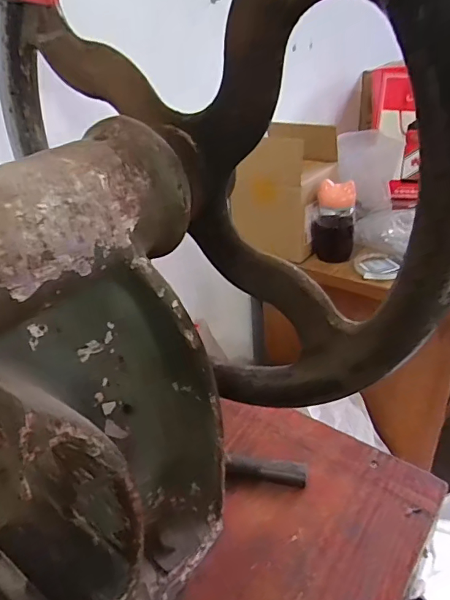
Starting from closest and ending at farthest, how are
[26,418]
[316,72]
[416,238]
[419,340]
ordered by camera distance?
[26,418]
[416,238]
[419,340]
[316,72]

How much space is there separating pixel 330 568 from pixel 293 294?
251mm

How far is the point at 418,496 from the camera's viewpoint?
1.521 ft

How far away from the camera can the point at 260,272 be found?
0.348m

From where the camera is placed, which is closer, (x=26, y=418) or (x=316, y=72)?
(x=26, y=418)

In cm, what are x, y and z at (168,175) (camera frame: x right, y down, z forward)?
(-3.5, -7.7, 28.8)

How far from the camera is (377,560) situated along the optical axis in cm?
40.9

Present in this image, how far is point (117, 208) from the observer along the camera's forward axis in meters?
0.267

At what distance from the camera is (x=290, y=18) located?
0.255m

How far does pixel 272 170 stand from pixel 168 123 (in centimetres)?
53.0

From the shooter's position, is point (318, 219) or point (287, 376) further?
point (318, 219)

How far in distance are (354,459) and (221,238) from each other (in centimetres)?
30.0

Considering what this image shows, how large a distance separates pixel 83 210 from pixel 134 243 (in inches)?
1.57

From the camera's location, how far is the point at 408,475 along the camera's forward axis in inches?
19.16

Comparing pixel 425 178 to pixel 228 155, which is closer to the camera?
pixel 425 178

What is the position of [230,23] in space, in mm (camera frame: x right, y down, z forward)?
(3, -163, 273)

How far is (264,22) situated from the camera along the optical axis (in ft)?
0.858

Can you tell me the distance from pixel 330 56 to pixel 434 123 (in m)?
0.875

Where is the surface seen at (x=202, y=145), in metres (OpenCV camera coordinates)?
(-0.016, -0.108, 0.327)

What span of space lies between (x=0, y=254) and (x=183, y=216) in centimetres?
12.0

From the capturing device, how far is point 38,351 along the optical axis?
0.939ft

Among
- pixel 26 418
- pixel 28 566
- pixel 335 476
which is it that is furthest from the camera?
pixel 335 476

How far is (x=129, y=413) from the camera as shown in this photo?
1.223 ft
